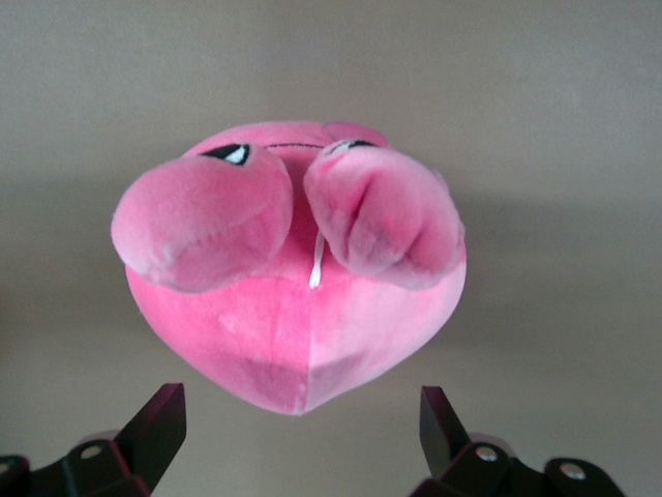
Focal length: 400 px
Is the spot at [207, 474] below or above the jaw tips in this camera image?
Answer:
below
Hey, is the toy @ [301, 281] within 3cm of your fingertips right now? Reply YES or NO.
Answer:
NO
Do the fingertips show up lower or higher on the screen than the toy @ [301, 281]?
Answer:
lower
